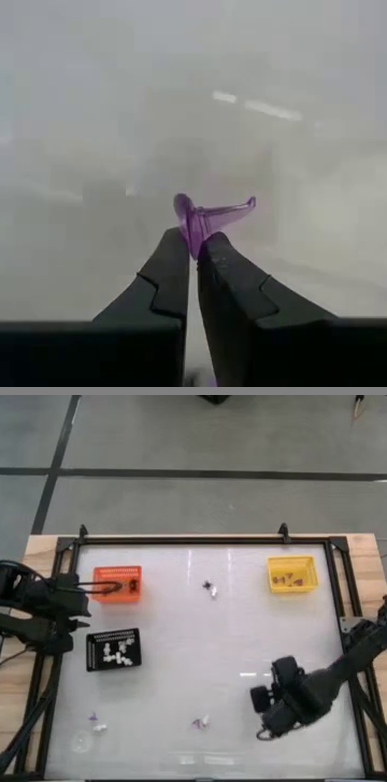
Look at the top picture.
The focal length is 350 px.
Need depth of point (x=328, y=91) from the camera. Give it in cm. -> 18.4
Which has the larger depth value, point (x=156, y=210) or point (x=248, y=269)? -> point (x=156, y=210)
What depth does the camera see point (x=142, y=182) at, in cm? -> 18.3
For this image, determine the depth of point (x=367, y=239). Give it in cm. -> 19.2
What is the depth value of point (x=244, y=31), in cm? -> 17.8
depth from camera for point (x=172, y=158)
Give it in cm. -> 18.3
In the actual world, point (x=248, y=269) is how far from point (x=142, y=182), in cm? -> 11.2
